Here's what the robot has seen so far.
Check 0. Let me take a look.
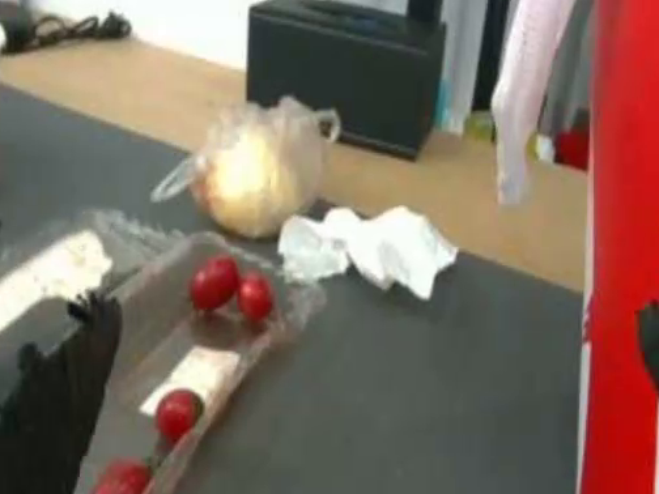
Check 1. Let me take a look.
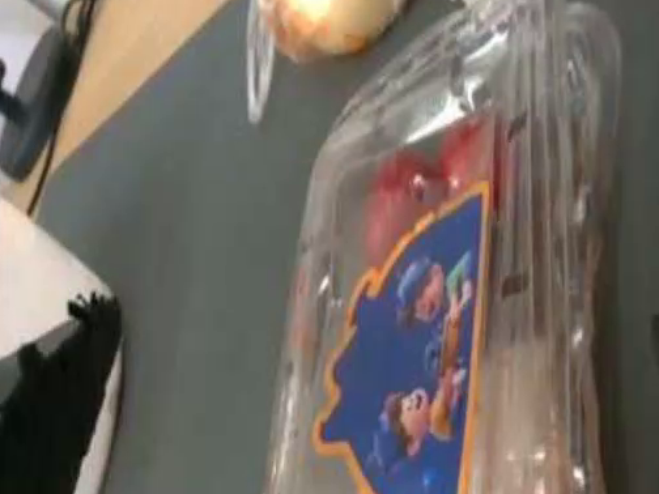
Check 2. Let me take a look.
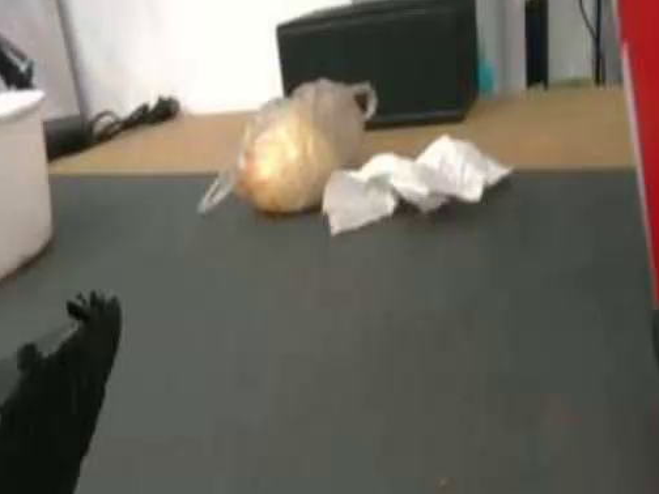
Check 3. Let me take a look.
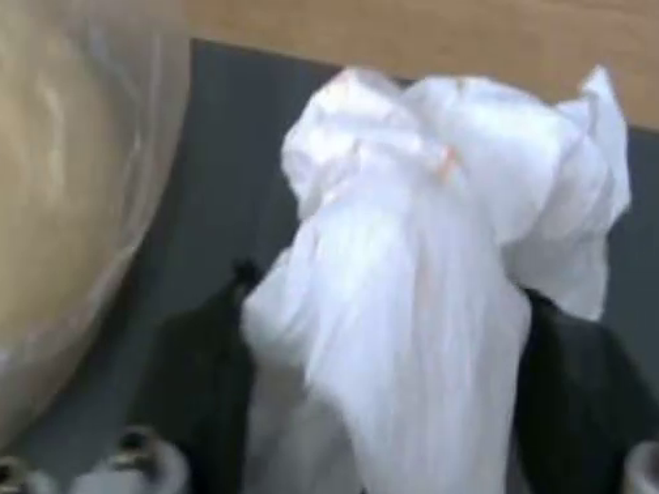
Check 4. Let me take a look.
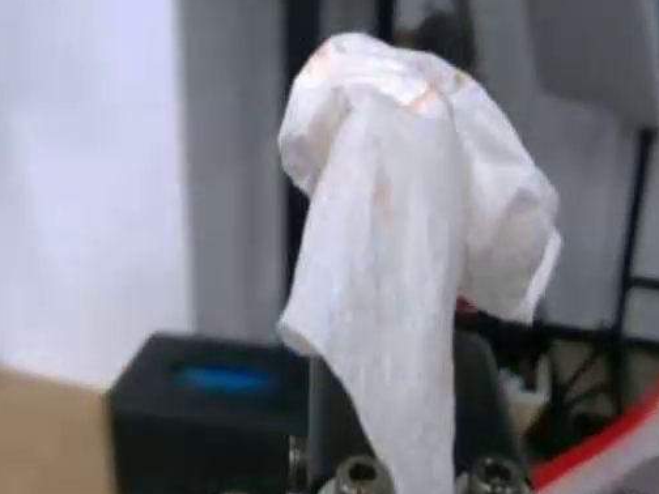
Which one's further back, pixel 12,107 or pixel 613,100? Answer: Pixel 613,100, I'd say.
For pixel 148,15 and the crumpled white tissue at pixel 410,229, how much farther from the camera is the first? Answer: 0.57 meters more distance.
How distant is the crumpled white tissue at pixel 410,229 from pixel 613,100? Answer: Close to 1.60 meters.
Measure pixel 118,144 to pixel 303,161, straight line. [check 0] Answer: About 0.22 meters apart.
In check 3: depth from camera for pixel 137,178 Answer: Roughly 0.13 meters from the viewpoint.
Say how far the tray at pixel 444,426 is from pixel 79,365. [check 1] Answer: Around 0.08 meters.
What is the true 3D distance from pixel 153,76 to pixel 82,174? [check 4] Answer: Estimated: 0.14 meters.
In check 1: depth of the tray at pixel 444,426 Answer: Around 0.14 meters.
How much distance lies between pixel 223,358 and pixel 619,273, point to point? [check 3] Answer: Around 0.09 meters.
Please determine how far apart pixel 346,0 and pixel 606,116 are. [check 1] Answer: My estimate is 0.12 meters.
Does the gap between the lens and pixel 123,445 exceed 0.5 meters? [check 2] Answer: No.
